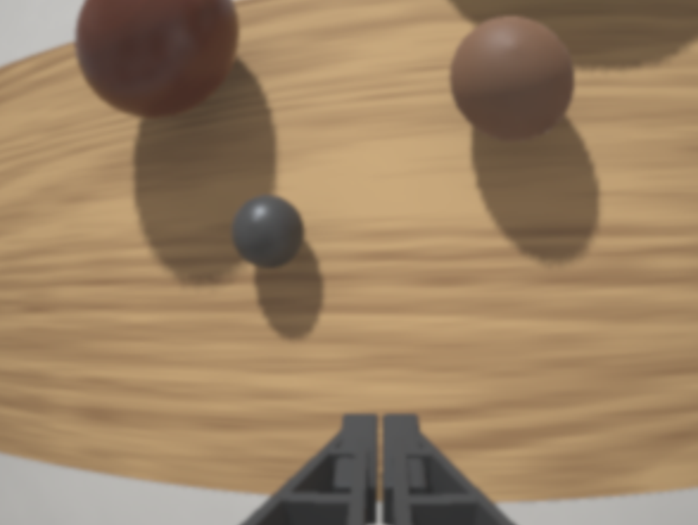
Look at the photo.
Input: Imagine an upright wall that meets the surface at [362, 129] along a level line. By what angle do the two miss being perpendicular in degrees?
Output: 0
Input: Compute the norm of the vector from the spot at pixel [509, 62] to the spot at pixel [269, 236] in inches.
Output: 3.7
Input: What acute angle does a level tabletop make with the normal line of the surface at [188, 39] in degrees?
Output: 26
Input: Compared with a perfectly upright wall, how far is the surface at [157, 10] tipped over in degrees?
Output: 53
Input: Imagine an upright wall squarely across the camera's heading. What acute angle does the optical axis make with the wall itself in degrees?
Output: 17
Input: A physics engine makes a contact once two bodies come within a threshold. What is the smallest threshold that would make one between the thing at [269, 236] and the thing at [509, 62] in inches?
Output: 2.6
